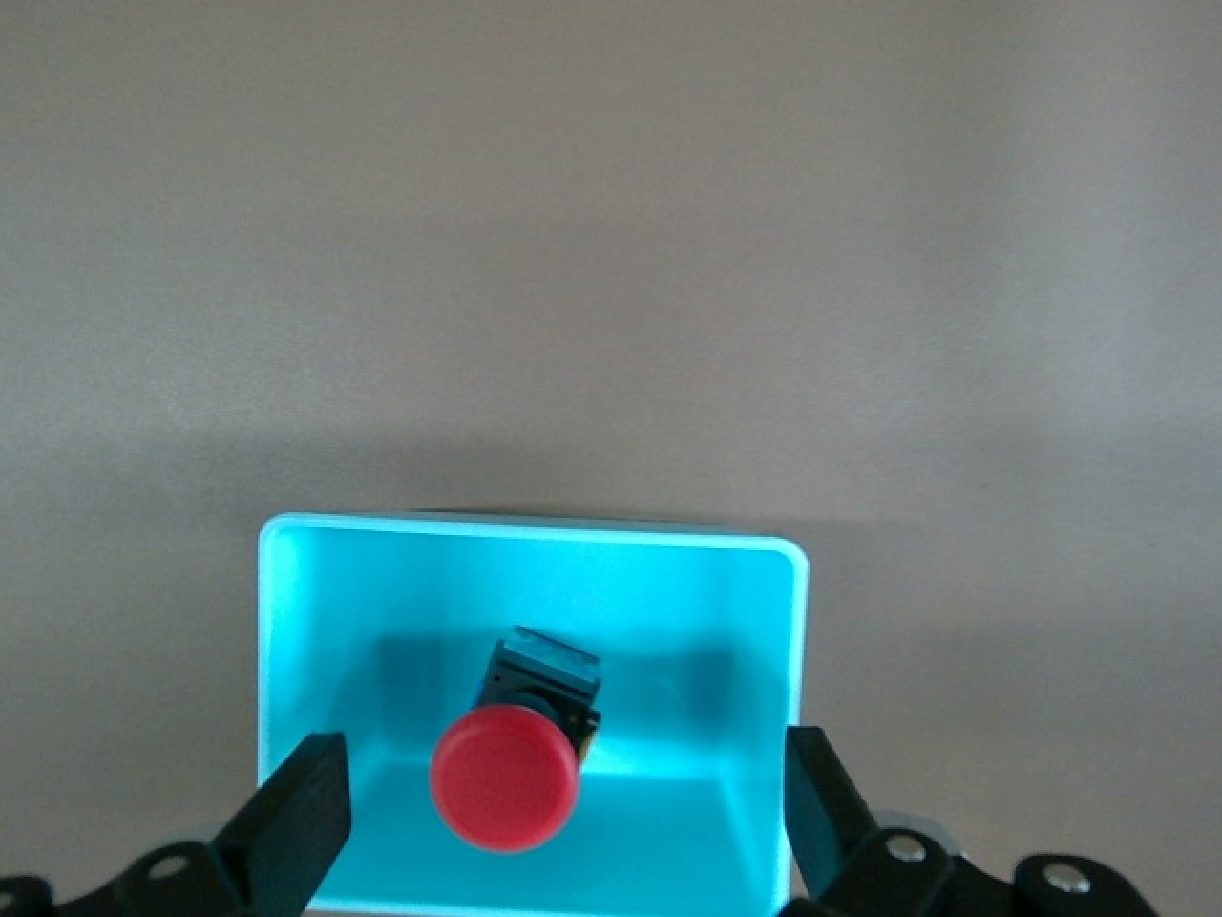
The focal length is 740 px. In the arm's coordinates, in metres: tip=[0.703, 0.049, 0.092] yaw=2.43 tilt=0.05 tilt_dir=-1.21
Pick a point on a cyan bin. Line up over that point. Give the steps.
Cyan bin: pixel (526, 532)
Spot straight below the gripper: (599, 623)
Error right in the image ≈ -0.015 m
Error up in the image ≈ 0.043 m
Image right, in the arm's axes = (cos(yaw), sin(yaw)) = (cos(2.43), sin(2.43)) = (-0.757, 0.653)
Image up, in the arm's axes = (-sin(yaw), cos(yaw)) = (-0.653, -0.757)
Move = error right × image right + error up × image up = -0.015 × (-0.757, 0.653) + 0.043 × (-0.653, -0.757) = (-0.017, -0.042) m
Goal = tip + move = (0.703, 0.049) + (-0.017, -0.042) = (0.686, 0.007) m
Length of the move = √((-0.017)² + (-0.042)²) = 0.045 m
Lined up to begin with (within 0.02 m)? 0.045 ≥ 0.02, so no
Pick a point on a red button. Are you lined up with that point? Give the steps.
Red button: pixel (505, 778)
Spot straight below the gripper: (599, 623)
Error right in the image ≈ -0.020 m
Error up in the image ≈ -0.018 m
Image right, in the arm's axes = (cos(yaw), sin(yaw)) = (cos(2.43), sin(2.43)) = (-0.757, 0.653)
Image up, in the arm's axes = (-sin(yaw), cos(yaw)) = (-0.653, -0.757)
Move = error right × image right + error up × image up = -0.020 × (-0.757, 0.653) + (-0.018) × (-0.653, -0.757) = (0.027, 0.001) m
Goal = tip + move = (0.703, 0.049) + (0.027, 0.001) = (0.730, 0.050) m
Length of the move = √(0.027² + 0.001²) = 0.027 m
Lined up (within 0.02 m)? 0.027 ≥ 0.02, so no
